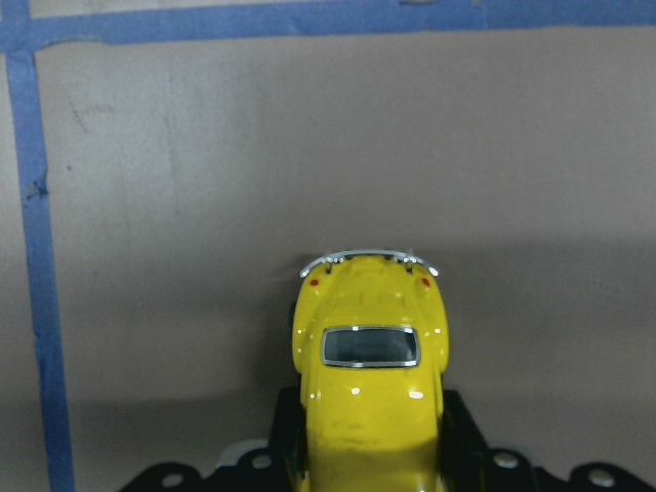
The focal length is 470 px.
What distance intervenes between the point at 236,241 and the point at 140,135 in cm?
4.6

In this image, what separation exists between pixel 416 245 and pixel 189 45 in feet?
0.315

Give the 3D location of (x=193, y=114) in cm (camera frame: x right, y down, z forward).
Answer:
(-4.5, -4.2, 15.3)

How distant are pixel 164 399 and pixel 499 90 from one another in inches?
5.94

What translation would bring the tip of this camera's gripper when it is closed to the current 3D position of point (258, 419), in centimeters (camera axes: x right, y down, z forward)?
(-3.7, 0.2, 0.4)

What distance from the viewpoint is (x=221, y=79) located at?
15.0 cm

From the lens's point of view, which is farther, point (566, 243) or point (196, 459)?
point (196, 459)

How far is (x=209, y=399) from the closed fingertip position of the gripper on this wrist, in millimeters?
55

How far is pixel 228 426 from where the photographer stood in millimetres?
166

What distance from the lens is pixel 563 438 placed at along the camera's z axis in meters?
0.155

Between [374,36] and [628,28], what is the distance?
7.4 centimetres

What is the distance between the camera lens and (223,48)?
0.149 m

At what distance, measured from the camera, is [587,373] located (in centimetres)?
15.2

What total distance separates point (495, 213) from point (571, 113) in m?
0.037

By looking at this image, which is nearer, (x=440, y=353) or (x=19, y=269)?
(x=440, y=353)

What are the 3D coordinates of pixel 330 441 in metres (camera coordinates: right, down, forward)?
(-0.001, 0.052, 0.126)

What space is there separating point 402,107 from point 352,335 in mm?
71

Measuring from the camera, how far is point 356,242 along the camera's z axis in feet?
0.502

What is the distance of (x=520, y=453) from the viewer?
114 millimetres

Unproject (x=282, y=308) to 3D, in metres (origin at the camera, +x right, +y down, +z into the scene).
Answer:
(-0.017, 0.021, 0.158)

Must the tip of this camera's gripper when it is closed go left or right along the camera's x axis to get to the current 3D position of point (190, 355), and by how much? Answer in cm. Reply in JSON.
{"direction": "left", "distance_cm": 6.1}

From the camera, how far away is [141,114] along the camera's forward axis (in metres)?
0.154

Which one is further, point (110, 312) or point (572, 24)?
point (110, 312)

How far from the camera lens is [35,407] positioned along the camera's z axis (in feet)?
0.565
